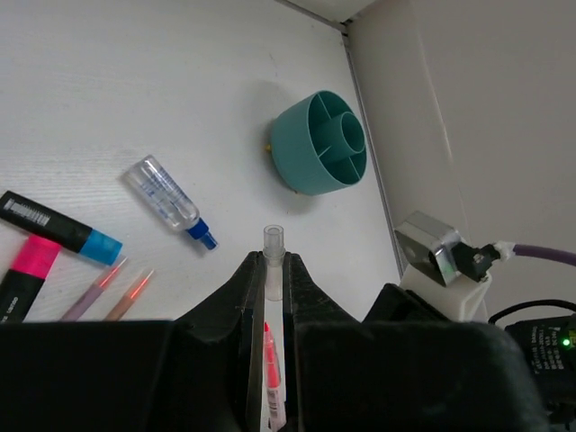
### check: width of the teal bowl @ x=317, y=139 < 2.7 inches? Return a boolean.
false

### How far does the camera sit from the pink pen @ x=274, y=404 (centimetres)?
45.3 centimetres

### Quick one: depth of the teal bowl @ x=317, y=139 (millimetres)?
519 millimetres

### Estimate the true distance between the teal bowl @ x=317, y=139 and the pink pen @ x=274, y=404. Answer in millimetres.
368 millimetres

